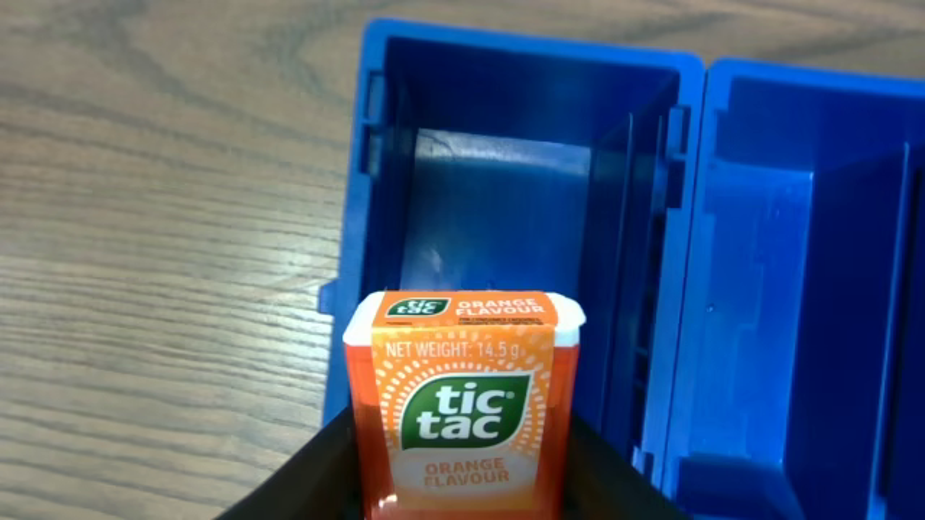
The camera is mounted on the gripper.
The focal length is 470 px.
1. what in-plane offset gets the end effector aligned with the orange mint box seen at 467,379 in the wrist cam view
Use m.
Right 0.003 m and up 0.029 m
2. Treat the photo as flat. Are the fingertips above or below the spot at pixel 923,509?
Above
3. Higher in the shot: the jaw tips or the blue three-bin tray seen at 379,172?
The blue three-bin tray seen at 379,172
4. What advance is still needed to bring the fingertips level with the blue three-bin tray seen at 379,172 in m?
0.067 m
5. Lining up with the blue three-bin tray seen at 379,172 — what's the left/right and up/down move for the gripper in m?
Left 0.027 m and up 0.036 m
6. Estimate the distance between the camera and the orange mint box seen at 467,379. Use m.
0.069 m
